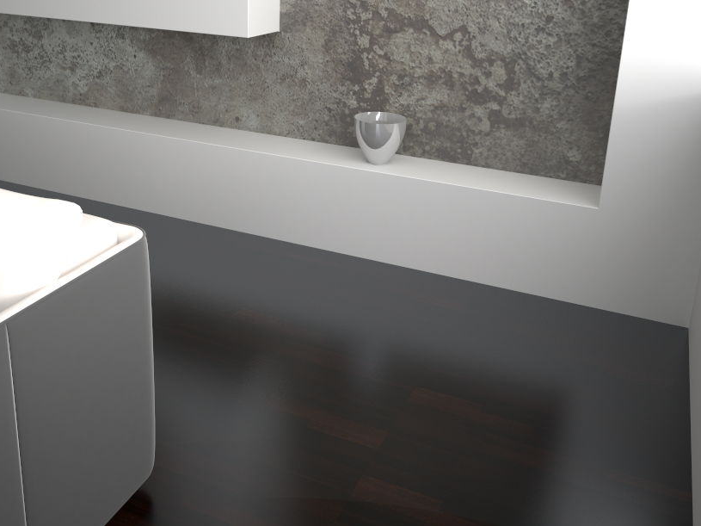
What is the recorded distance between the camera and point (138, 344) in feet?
5.51

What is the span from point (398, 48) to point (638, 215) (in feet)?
3.78

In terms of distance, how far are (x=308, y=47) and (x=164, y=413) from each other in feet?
5.78

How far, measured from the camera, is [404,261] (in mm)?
3137

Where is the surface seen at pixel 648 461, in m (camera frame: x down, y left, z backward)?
(0.51, -0.78, -2.12)

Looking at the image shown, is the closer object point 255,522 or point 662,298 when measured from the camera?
point 255,522

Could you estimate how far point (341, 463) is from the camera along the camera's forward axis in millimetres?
2035

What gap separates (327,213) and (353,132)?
0.40 meters

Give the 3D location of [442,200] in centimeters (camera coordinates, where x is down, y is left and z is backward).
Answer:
(-25, -36, -297)

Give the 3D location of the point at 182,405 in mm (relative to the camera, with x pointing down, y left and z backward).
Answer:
(400, 479, -2219)

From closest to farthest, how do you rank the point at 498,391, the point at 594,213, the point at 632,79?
1. the point at 498,391
2. the point at 632,79
3. the point at 594,213

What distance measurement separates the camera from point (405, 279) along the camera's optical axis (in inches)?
120

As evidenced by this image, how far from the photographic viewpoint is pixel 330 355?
250 centimetres

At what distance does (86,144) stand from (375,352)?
1905 millimetres

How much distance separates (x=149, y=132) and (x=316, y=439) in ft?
6.19

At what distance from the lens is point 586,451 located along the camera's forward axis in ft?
7.01

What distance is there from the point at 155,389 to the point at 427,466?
32.3 inches

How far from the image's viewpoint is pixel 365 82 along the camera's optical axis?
320 centimetres

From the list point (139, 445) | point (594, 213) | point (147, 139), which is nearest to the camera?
point (139, 445)

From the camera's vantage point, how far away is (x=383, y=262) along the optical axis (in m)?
3.18

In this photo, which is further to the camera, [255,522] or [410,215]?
[410,215]

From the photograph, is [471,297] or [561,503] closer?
[561,503]

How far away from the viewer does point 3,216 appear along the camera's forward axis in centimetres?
141
